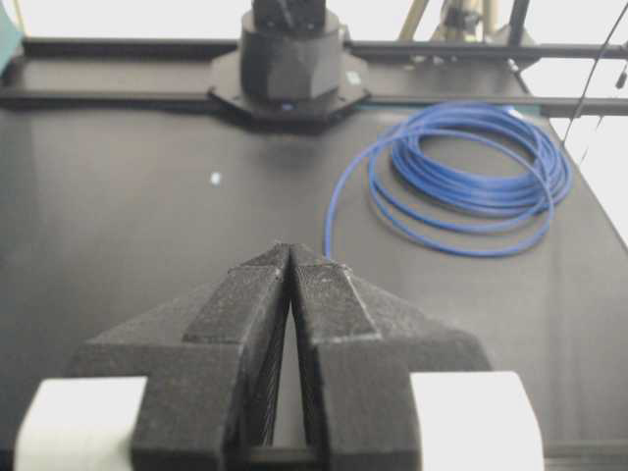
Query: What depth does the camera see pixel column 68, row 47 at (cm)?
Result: 90.3 cm.
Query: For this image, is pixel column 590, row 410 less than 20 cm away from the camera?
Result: No
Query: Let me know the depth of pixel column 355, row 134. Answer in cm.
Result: 74.2 cm.
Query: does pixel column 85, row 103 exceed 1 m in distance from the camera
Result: No
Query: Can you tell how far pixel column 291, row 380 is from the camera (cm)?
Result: 43.2 cm or so.
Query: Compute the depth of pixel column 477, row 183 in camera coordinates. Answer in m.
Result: 0.620 m from the camera.
